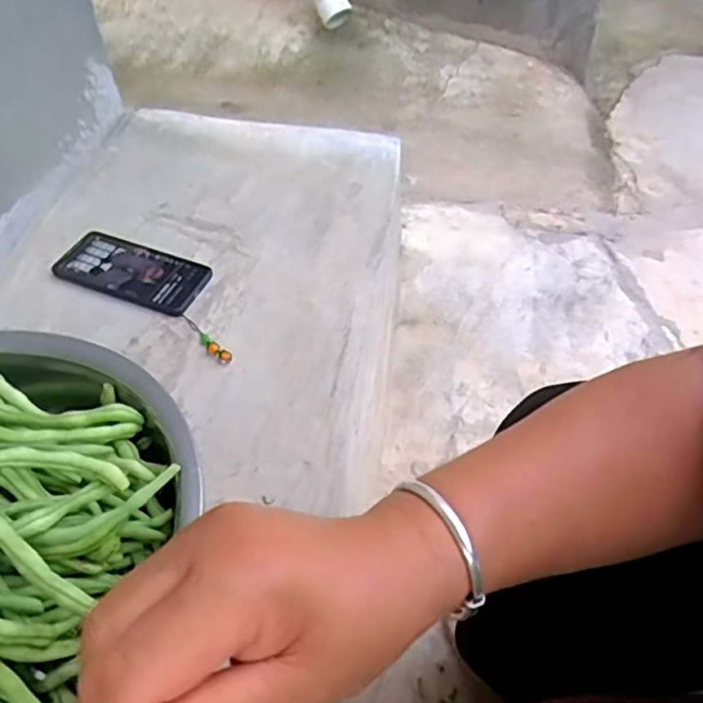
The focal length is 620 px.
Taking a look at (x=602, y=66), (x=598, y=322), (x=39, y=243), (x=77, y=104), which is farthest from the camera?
(x=602, y=66)

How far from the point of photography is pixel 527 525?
24.5cm

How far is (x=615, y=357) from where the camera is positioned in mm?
1017

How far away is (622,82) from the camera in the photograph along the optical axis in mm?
1881

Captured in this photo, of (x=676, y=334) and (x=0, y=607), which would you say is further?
(x=676, y=334)

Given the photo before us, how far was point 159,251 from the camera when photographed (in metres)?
0.742

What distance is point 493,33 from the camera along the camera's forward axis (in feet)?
5.629

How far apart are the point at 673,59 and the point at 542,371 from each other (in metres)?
1.566

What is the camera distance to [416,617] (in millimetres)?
210

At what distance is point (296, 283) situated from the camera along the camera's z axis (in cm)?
72.9

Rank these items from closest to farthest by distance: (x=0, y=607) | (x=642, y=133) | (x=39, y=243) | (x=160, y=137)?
(x=0, y=607) → (x=39, y=243) → (x=160, y=137) → (x=642, y=133)

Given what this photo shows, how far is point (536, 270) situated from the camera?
3.656 ft

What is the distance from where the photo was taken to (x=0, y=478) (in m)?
0.402

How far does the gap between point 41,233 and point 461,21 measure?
4.450ft

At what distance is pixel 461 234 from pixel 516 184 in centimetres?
24.4

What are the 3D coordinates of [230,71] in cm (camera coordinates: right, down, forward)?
(-31.7, -73.5, 165.1)

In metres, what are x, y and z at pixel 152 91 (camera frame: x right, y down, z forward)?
(-0.516, -0.673, 1.634)

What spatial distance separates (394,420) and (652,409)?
0.626m

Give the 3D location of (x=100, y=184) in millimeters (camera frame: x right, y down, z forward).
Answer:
(-337, -223, 846)

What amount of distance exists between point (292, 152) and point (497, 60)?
3.376 feet

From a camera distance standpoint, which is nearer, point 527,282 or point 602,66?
point 527,282

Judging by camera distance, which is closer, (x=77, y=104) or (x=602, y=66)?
(x=77, y=104)

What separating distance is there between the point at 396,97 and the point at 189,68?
1.835ft
